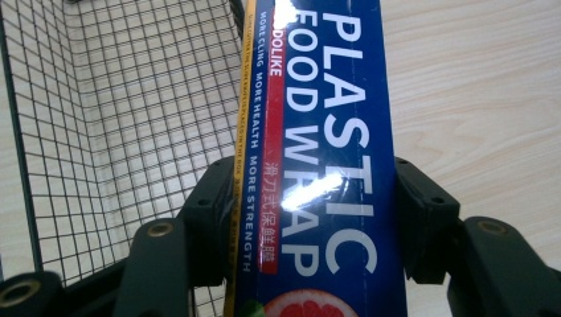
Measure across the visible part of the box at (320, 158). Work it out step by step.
True span ~ 4.8 cm
Edges: (236, 158), (393, 158)
Apparent span = 393 - 236 = 157 px
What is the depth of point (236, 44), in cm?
26.0
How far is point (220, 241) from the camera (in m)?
0.07
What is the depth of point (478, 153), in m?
0.25
